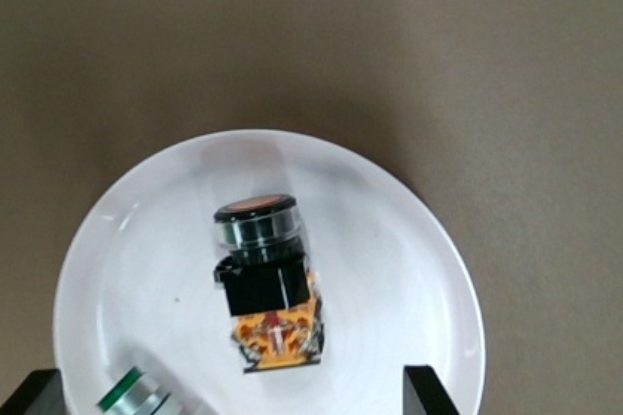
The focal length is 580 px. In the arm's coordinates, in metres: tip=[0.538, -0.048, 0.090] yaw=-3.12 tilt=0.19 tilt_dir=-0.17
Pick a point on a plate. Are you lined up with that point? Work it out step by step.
Plate: pixel (388, 208)
Going straight down, the gripper lands at: (271, 306)
Gap right in the picture ≈ 0.046 m
Gap up in the picture ≈ 0.035 m
Picture right, in the arm's axes = (cos(yaw), sin(yaw)) = (cos(-3.12), sin(-3.12)) = (-1.000, -0.022)
Picture up, in the arm's axes = (-sin(yaw), cos(yaw)) = (0.022, -1.000)
Move = gap right × picture right + gap up × picture up = 0.046 × (-1.000, -0.022) + 0.035 × (0.022, -1.000) = (-0.045, -0.036) m
Goal = tip + move = (0.538, -0.048) + (-0.045, -0.036) = (0.493, -0.084) m
Distance to move = √((-0.045)² + (-0.036)²) = 0.058 m
Lined up (within 0.02 m)? 0.058 ≥ 0.02, so no
